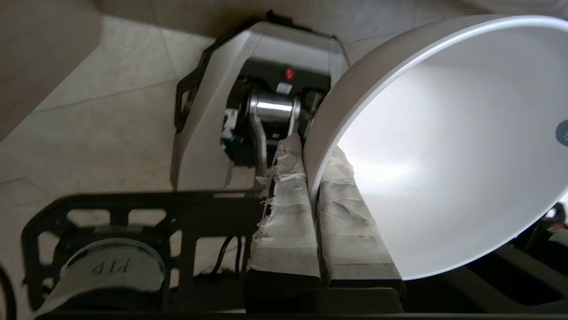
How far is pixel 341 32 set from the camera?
1.046 metres

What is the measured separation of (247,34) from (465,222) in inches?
28.02

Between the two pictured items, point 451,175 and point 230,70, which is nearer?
point 451,175

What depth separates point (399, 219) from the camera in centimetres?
16.6

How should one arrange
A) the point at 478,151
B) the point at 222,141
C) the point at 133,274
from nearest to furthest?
the point at 478,151
the point at 133,274
the point at 222,141

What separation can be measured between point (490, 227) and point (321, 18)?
1.003m

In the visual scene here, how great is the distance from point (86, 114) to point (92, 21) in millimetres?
332

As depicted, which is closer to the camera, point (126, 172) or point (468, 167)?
point (468, 167)

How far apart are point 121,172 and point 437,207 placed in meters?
1.208

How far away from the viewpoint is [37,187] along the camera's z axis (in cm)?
107.6

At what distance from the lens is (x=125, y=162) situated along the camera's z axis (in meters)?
1.109

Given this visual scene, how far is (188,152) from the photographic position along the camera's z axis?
34.56 inches

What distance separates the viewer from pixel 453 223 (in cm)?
16.3

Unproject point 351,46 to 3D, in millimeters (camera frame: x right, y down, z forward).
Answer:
(253, -441, 1088)

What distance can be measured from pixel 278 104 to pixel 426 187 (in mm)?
742

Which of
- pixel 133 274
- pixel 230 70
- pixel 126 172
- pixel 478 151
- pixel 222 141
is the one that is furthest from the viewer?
pixel 126 172

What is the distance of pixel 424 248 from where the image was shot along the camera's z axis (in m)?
0.163

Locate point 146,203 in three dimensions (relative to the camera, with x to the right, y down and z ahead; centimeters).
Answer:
(-14.3, 4.1, 29.8)

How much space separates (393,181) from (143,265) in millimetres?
233

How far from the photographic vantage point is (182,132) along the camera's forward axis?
2.812 ft

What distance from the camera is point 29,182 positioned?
105.8 cm

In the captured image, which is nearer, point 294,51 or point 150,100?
point 294,51

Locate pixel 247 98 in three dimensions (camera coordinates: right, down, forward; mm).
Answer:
(-114, -201, 886)
